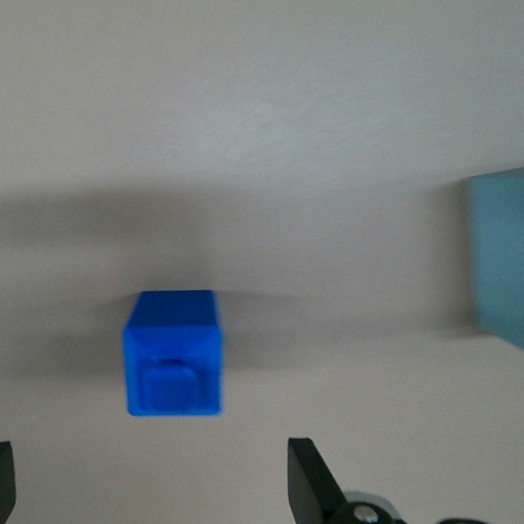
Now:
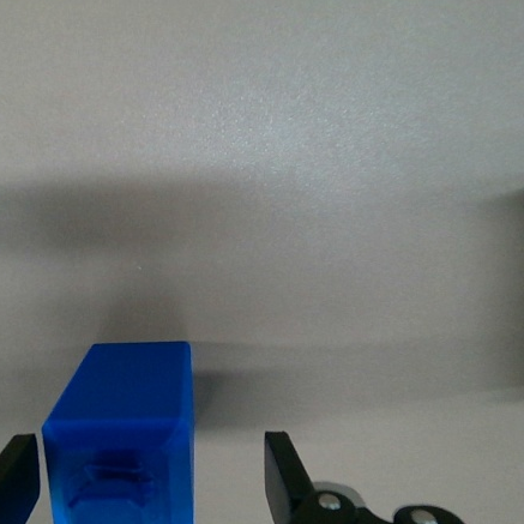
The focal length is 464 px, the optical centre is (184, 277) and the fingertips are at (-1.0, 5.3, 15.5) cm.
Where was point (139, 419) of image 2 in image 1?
[188, 326]
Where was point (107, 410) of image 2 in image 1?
[165, 323]
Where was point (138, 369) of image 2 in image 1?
[179, 305]
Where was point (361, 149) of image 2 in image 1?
[341, 150]
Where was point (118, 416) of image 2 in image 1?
[173, 325]
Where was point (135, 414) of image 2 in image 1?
[185, 325]
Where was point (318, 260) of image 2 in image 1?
[308, 232]
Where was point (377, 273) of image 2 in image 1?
[351, 242]
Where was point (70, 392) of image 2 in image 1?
[137, 313]
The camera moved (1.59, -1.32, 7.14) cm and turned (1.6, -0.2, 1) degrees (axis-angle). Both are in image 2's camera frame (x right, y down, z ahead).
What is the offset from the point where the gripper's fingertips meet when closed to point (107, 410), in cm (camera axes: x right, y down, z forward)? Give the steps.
Match in image 1: (165, 323)
Lens distortion: small
Corrected for the turn = (165, 323) rotated by (-1.6, 0.2, -1) degrees = (167, 336)
Disparity in y = 336 - 410 = -74 px
Pixels from centre = 336 - 277 = 59 px
Depth = (focal length * move down - pixels from centre * move ahead) / disparity = (464 * (-1.32) - 59 * 7.14) / (-74) = (-612.48 - 421.26) / (-74) = -1033.74 / (-74) = 14.0 cm
Right of the camera = (x - centre x) * depth / focal length = (107 - 184) * 14.0 / 464 = -2.3 cm
Down from the camera = (y - centre y) * depth / focal length = (410 - 277) * 14.0 / 464 = 4.0 cm
Offset = (right, down, depth) - fingertips = (-2.3, 4.0, 14.0) - (-1.0, 5.3, 15.5) = (-1.3, -1.3, -1.5) cm
Would closing now pinch that exact spot? maybe
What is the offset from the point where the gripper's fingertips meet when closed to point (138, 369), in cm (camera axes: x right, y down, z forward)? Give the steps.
Match in image 1: (179, 305)
Lens distortion: small
Corrected for the turn = (179, 305) rotated by (-1.6, 0.2, -1) degrees = (181, 318)
Disparity in y = 318 - 369 = -51 px
Pixels from centre = 318 - 277 = 41 px
Depth = (focal length * move down - pixels from centre * move ahead) / disparity = (464 * (-1.32) - 41 * 7.14) / (-51) = (-612.48 - 292.74) / (-51) = -905.22 / (-51) = 17.7 cm
Right of the camera = (x - centre x) * depth / focal length = (138 - 184) * 17.7 / 464 = -1.8 cm
Down from the camera = (y - centre y) * depth / focal length = (369 - 277) * 17.7 / 464 = 3.5 cm
Offset = (right, down, depth) - fingertips = (-1.8, 3.5, 17.7) - (-1.0, 5.3, 15.5) = (-0.8, -1.8, 2.2) cm
Would closing now pinch that exact spot? no
